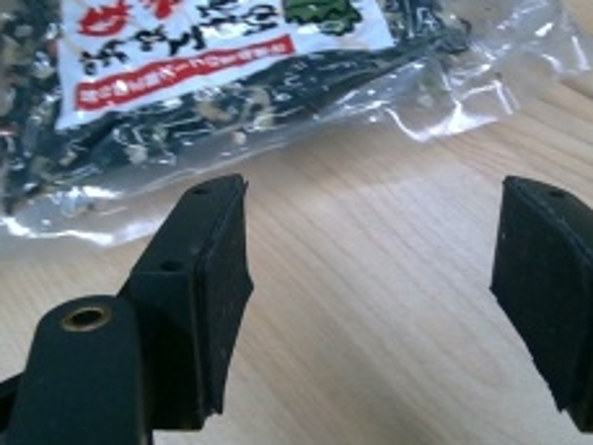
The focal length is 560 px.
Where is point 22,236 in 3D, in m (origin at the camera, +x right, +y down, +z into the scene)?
(-0.089, 0.004, 0.187)

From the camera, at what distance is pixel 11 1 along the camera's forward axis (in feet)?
0.81

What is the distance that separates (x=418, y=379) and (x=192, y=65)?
0.12 metres

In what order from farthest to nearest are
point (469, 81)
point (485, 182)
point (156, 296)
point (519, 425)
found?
point (469, 81) > point (485, 182) > point (519, 425) > point (156, 296)

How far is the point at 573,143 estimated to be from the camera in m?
0.17

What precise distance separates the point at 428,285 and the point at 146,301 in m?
0.10

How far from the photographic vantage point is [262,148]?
0.18 meters

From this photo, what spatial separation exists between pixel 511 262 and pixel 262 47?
0.406 ft

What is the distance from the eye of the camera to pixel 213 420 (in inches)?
5.75

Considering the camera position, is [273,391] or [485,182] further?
[485,182]

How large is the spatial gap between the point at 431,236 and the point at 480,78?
0.07m

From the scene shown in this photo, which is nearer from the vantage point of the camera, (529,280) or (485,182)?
(529,280)

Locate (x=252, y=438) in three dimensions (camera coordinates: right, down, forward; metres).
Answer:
(-0.011, 0.053, 0.142)

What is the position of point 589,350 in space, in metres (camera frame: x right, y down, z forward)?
(0.040, 0.018, 0.076)

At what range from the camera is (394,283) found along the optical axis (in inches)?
6.23

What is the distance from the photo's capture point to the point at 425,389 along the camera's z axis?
0.14m

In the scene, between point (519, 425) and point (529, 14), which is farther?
point (529, 14)

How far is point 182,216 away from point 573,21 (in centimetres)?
17.9

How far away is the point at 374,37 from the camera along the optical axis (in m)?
0.19

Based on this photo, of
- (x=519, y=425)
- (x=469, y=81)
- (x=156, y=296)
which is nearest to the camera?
(x=156, y=296)

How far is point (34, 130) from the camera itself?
192 mm

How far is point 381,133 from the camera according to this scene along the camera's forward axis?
18.7cm
